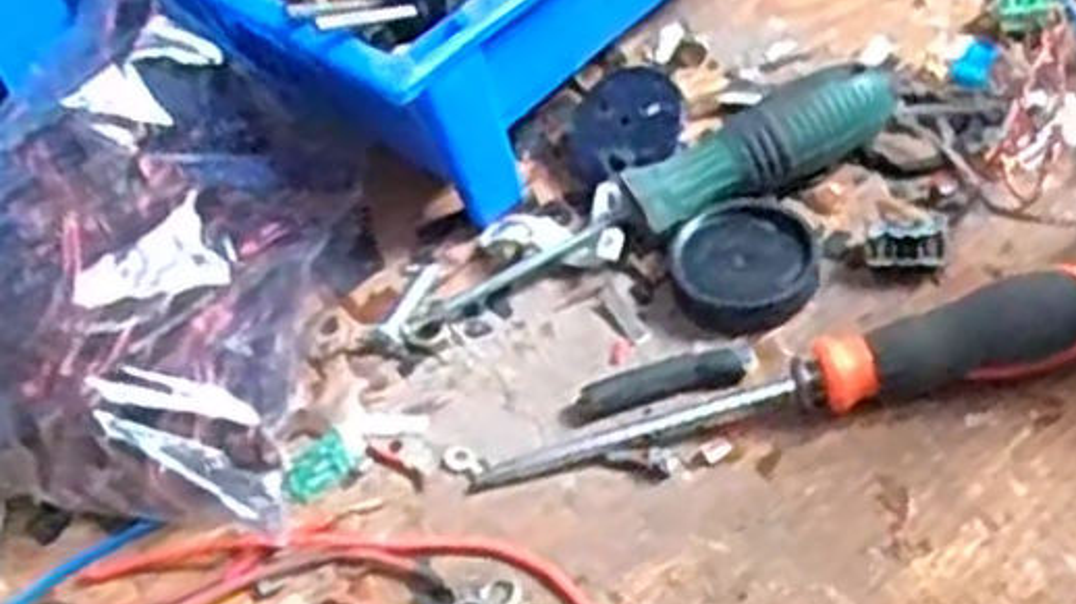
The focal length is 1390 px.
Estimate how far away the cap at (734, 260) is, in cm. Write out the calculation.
Edge pixels: (667, 266), (819, 266)
Physical span parallel to the image plane ≈ 5.5 cm
Span in the image = 819 − 667 = 152 px
Distance = focal length × physical span / span in the image = 1390 × 5.5 / 152 = 50.3 cm
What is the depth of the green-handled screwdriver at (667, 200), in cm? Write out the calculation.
Edge pixels: (415, 336), (891, 85)
Physical span parallel to the image plane ≈ 19.6 cm
Span in the image = √((891 − 415)² + (336 − 85)²) = 538 px
Distance = focal length × physical span / span in the image = 1390 × 19.6 / 538 = 50.6 cm
